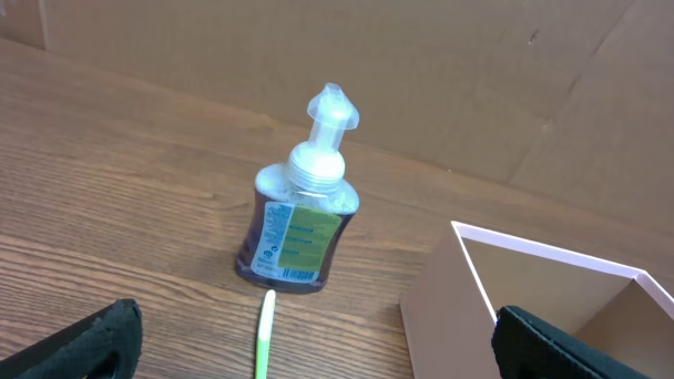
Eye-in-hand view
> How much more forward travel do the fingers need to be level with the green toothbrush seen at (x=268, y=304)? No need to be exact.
Approx. 14 centimeters
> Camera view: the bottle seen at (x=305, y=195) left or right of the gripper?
Left
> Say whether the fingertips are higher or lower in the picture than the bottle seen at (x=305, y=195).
Lower
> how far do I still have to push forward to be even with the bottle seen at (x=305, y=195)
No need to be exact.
Approx. 16 centimeters
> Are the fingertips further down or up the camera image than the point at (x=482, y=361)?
Up
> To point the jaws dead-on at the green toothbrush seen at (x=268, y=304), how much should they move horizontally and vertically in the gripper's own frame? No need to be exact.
4 centimeters left, 13 centimeters down
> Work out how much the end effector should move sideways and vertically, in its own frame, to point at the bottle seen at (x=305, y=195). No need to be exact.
1 centimeter left, 4 centimeters down
